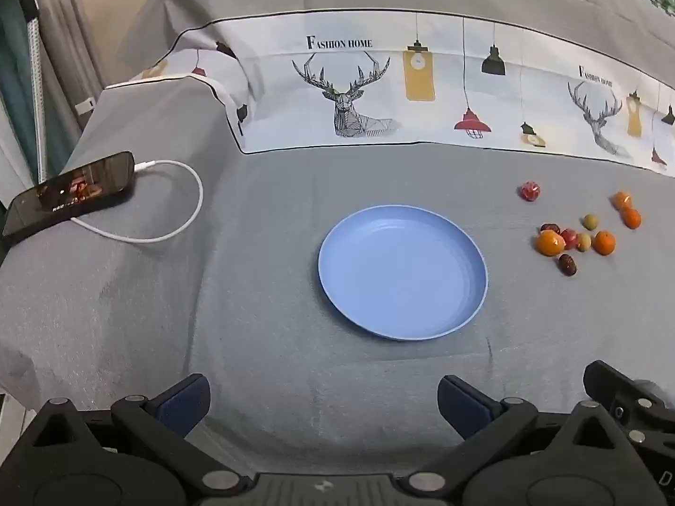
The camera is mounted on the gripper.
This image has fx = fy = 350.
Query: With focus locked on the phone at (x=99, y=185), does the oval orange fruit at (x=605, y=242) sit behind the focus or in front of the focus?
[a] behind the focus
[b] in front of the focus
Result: a
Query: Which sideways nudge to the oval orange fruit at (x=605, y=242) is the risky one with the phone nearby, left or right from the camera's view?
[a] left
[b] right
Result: a
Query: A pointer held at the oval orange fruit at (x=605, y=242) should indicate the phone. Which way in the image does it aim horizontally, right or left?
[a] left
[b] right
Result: a
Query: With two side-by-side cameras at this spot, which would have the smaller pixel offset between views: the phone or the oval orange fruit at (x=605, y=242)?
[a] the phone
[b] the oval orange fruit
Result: b
